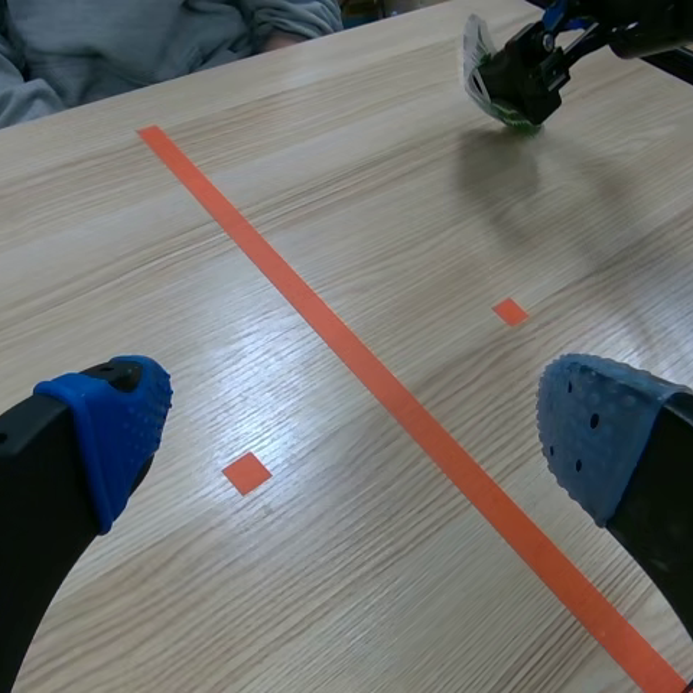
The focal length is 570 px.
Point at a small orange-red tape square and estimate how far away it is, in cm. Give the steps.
Location: (244, 472)
Edges: (233, 483), (261, 462)
Size in pixels = sqrt((261 - 233)^2 + (483 - 462)^2) = 35 px
Physical size ≈ 1.9 cm
Distance = focal length * physical size / size in pixels = 570 * 1.9 / 35 = 30.9 cm
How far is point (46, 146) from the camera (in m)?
0.470
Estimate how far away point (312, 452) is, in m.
0.322
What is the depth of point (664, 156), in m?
0.501
